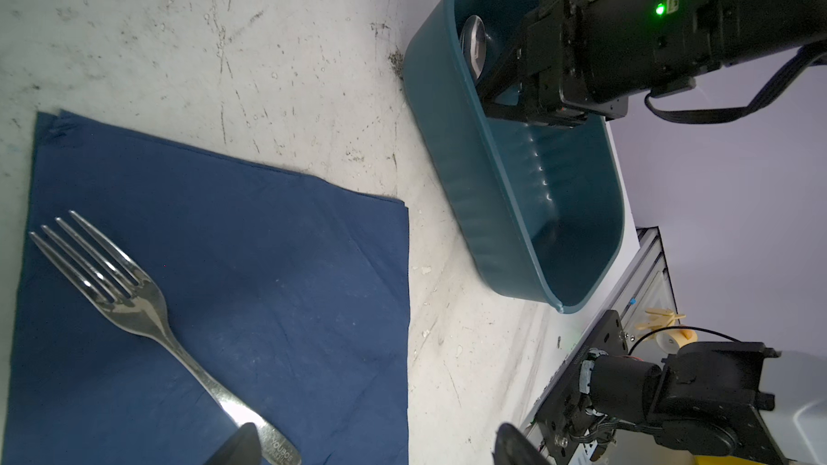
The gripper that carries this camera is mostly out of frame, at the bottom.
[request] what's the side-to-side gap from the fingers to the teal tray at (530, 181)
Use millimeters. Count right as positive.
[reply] +161
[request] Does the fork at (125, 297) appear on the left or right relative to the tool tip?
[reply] left
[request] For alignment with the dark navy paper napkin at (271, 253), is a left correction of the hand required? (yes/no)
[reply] yes
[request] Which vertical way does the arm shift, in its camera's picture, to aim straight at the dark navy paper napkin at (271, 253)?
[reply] up
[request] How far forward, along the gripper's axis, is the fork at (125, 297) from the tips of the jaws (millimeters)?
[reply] 65
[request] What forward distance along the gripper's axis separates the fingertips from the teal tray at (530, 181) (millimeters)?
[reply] 263
